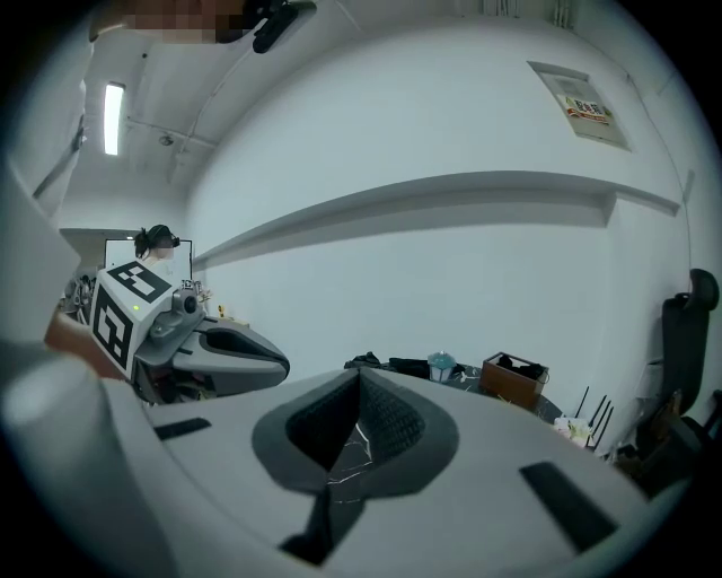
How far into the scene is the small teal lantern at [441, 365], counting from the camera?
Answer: approx. 38.8 centimetres
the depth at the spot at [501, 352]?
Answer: approx. 52.1 centimetres
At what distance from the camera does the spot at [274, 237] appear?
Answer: approx. 115.0 centimetres
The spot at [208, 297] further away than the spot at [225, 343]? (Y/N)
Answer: Y
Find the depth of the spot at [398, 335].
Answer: approx. 79.5 centimetres
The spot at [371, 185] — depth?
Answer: approx. 64.5 centimetres
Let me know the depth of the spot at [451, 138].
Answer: approx. 48.8 centimetres
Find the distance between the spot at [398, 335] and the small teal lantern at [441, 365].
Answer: approx. 41.0 centimetres
